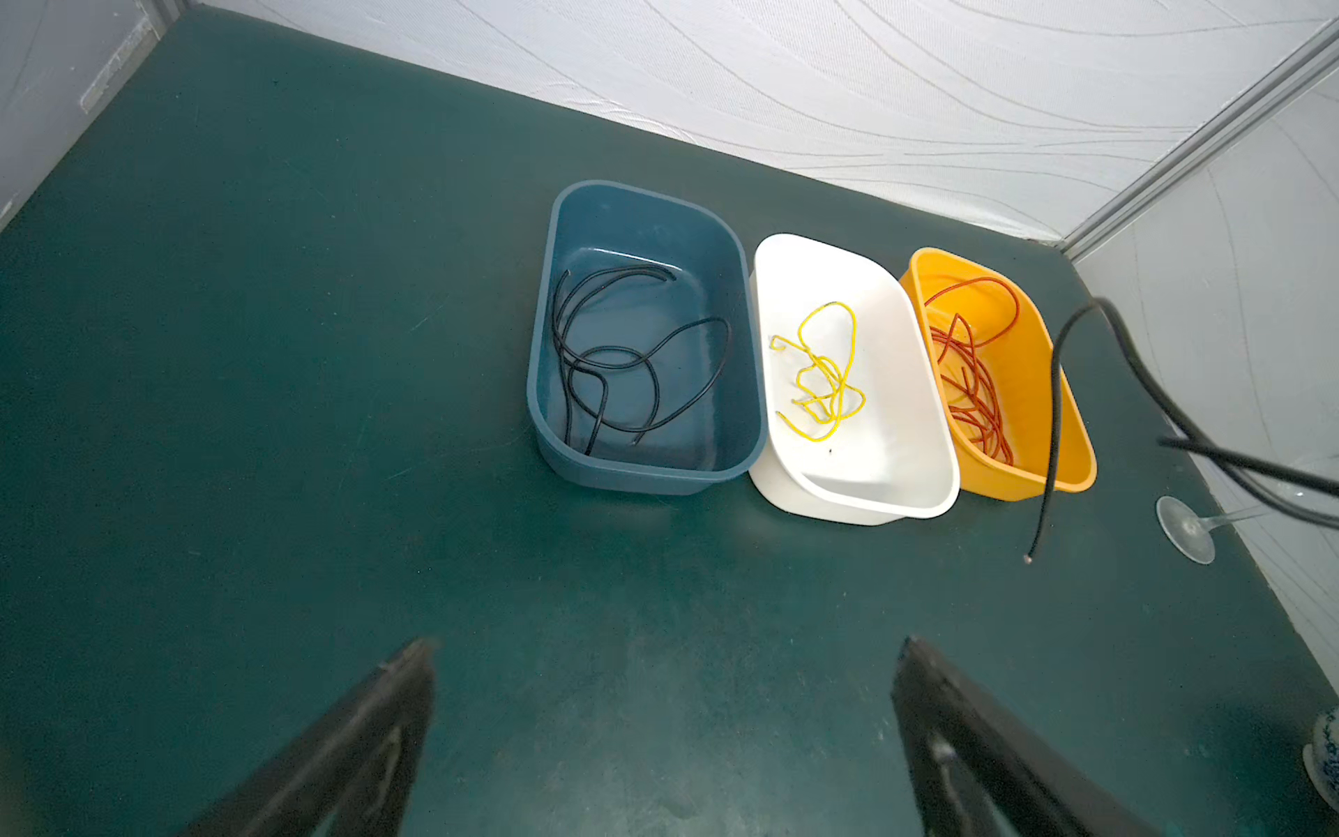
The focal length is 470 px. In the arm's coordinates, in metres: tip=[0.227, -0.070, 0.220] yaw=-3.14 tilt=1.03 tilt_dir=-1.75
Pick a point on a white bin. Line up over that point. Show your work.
White bin: at (855, 508)
Spot straight below the gripper: (547, 693)
Offset right in the image ~ 0.187 m
Offset up in the image ~ 0.101 m
Image right, in the arm's axes = (cos(yaw), sin(yaw)) = (cos(-3.14), sin(-3.14)) = (-1.000, -0.002)
Image up, in the arm's axes = (-sin(yaw), cos(yaw)) = (0.002, -1.000)
Move = offset right * image right + offset up * image up = 0.187 * (-1.000, -0.002) + 0.101 * (0.002, -1.000) = (-0.187, -0.101) m
Goal = tip + move = (0.227, -0.070) + (-0.187, -0.101) = (0.040, -0.171) m
Length of the move = sqrt((-0.187)**2 + (-0.101)**2) = 0.213 m
Already lined up (within 0.02 m)? 0.213 >= 0.02, so no
